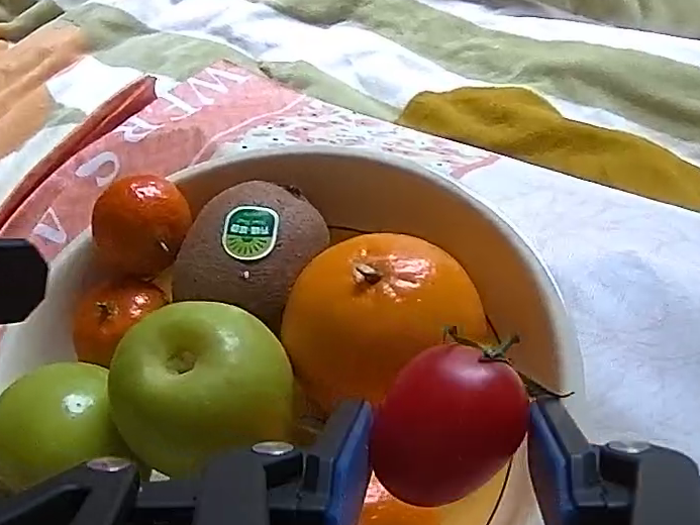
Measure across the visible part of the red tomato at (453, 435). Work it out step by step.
Actual span ≈ 2.8 cm
Edge pixels: (412, 359), (481, 487)
Span in the image = √((481 - 412)² + (487 - 359)²) = 145 px
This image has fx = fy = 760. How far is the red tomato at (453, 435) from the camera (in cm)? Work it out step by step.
Depth = focal length · actual span / span in the image = 760 · 2.8 / 145 = 14.7 cm
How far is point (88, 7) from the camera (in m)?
0.783
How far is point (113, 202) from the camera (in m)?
0.251
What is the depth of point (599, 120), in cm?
58.6
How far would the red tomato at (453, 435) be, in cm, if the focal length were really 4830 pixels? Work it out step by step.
Depth = focal length · actual span / span in the image = 4830 · 2.8 / 145 = 93.3 cm
